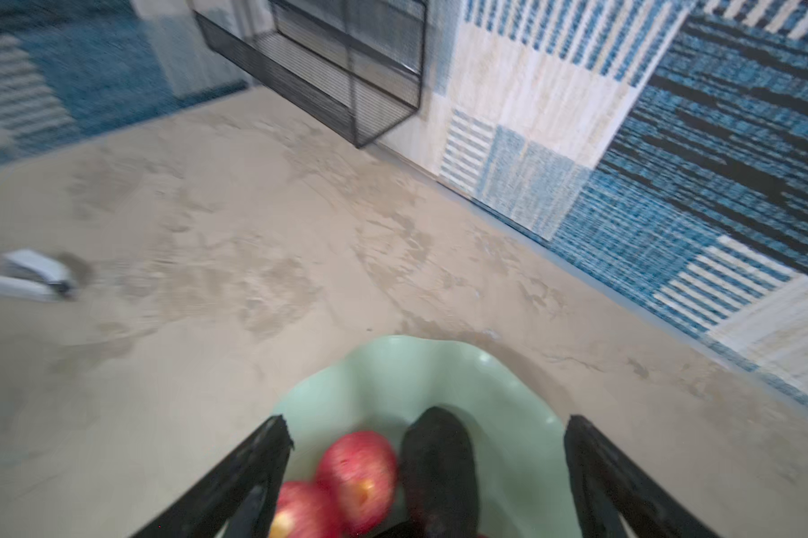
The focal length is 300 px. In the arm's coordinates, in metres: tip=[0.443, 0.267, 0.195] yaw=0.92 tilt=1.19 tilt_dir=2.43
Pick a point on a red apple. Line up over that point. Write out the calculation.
Red apple: pixel (357, 469)
Where the gripper would land: (393, 494)
Offset right in the image: about -0.024 m
Offset up in the image: about 0.012 m
Image right, in the arm's axes = (cos(yaw), sin(yaw)) = (cos(0.92), sin(0.92)) = (0.606, 0.796)
Image up, in the arm's axes = (-sin(yaw), cos(yaw)) = (-0.796, 0.606)
Move = offset right * image right + offset up * image up = -0.024 * (0.606, 0.796) + 0.012 * (-0.796, 0.606) = (-0.024, -0.012) m
Goal = tip + move = (0.443, 0.267) + (-0.024, -0.012) = (0.419, 0.255) m
Distance to move = sqrt((-0.024)^2 + (-0.012)^2) = 0.027 m
Lined up before moving (within 0.02 m)? 0.027 >= 0.02, so no
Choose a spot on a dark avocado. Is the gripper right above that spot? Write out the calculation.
Dark avocado: pixel (438, 466)
Where the gripper would land: (393, 494)
Offset right in the image: about 0.027 m
Offset up in the image: about 0.013 m
Image right, in the arm's axes = (cos(yaw), sin(yaw)) = (cos(0.92), sin(0.92)) = (0.606, 0.796)
Image up, in the arm's axes = (-sin(yaw), cos(yaw)) = (-0.796, 0.606)
Move = offset right * image right + offset up * image up = 0.027 * (0.606, 0.796) + 0.013 * (-0.796, 0.606) = (0.006, 0.029) m
Goal = tip + move = (0.443, 0.267) + (0.006, 0.029) = (0.449, 0.296) m
Distance to move = sqrt(0.006^2 + 0.029^2) = 0.030 m
Lined up (within 0.02 m)? 0.030 >= 0.02, so no
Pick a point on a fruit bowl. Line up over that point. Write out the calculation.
Fruit bowl: pixel (396, 376)
Where the gripper would land: (393, 494)
Offset right in the image: about -0.002 m
Offset up in the image: about 0.073 m
Image right, in the arm's axes = (cos(yaw), sin(yaw)) = (cos(0.92), sin(0.92)) = (0.606, 0.796)
Image up, in the arm's axes = (-sin(yaw), cos(yaw)) = (-0.796, 0.606)
Move = offset right * image right + offset up * image up = -0.002 * (0.606, 0.796) + 0.073 * (-0.796, 0.606) = (-0.059, 0.043) m
Goal = tip + move = (0.443, 0.267) + (-0.059, 0.043) = (0.384, 0.310) m
Distance to move = sqrt((-0.059)^2 + 0.043^2) = 0.073 m
Lined up before moving (within 0.02 m)? 0.073 >= 0.02, so no
